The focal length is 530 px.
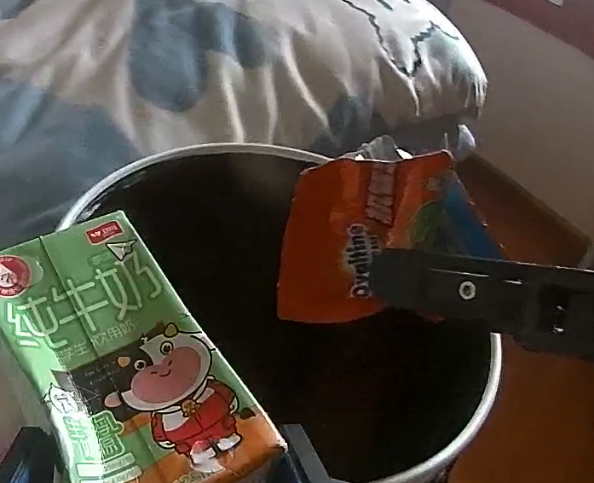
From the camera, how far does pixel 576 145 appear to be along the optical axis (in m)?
1.357

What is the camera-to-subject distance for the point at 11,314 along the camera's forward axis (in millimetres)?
104

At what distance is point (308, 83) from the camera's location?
39.4 cm

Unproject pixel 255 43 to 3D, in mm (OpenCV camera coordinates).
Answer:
(-25, -149, 379)

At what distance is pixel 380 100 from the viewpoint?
1.447 ft

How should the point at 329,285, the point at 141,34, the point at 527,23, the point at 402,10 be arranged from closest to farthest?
the point at 329,285 < the point at 141,34 < the point at 402,10 < the point at 527,23

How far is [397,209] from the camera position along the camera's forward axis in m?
0.167

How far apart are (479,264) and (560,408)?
1.173 metres

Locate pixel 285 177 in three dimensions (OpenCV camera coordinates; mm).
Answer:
(-6, -36, 302)

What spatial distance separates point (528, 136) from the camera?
1.464m

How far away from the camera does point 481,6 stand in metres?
1.393

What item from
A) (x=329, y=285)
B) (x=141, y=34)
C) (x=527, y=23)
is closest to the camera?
(x=329, y=285)

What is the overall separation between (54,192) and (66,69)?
11.2cm

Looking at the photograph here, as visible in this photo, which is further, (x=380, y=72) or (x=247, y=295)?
(x=380, y=72)

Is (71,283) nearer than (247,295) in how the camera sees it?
Yes

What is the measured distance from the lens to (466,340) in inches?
9.48

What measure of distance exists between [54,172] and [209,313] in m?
0.122

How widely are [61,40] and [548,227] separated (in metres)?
1.504

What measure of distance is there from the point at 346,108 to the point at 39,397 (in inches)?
14.25

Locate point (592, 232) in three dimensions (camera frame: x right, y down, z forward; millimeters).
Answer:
(907, -53, 1414)

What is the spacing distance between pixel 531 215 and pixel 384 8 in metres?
1.231

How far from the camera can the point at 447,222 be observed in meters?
0.171

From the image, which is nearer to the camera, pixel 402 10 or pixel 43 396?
pixel 43 396
